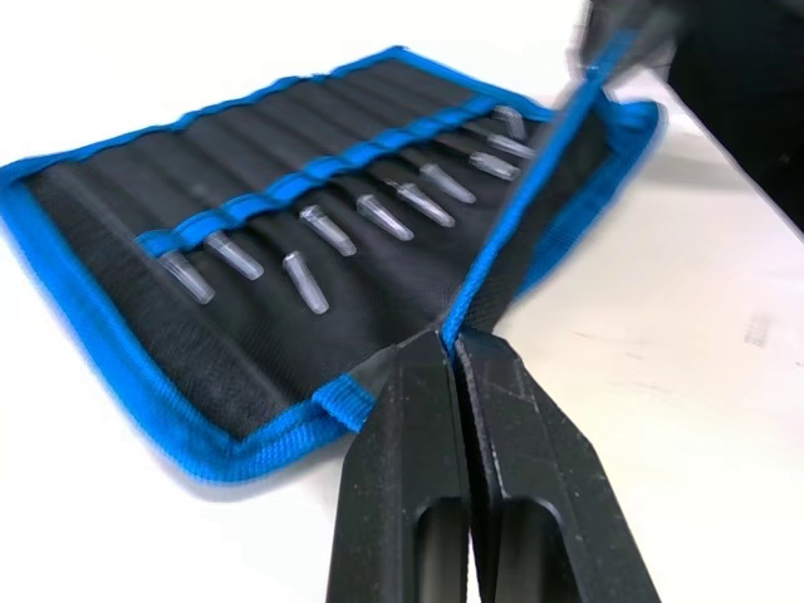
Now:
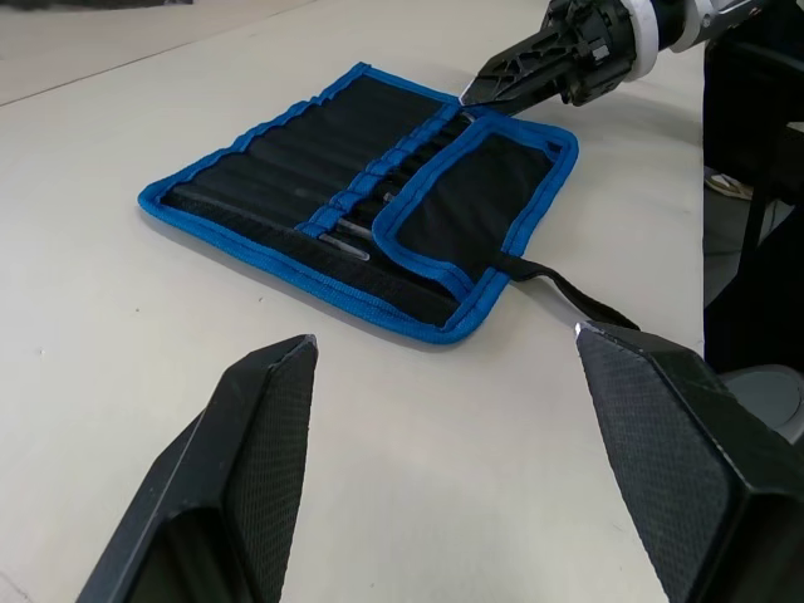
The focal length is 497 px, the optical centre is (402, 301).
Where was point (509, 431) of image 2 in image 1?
out of view
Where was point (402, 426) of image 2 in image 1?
out of view
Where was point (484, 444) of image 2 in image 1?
out of view
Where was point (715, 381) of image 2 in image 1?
on the gripper
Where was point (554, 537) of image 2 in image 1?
out of view
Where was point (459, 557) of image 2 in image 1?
out of view
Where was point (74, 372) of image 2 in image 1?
out of view
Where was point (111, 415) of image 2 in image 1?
out of view
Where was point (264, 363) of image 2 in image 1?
on the gripper
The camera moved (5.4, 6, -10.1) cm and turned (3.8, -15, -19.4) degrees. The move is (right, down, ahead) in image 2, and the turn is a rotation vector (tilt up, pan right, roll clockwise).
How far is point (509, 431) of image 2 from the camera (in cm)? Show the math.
Same point in image 1: out of view, so can't triangulate
Depth by eye ≈ 17.7 cm
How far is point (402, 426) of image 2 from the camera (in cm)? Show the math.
Same point in image 1: out of view, so can't triangulate
Depth by eye ≈ 17.4 cm
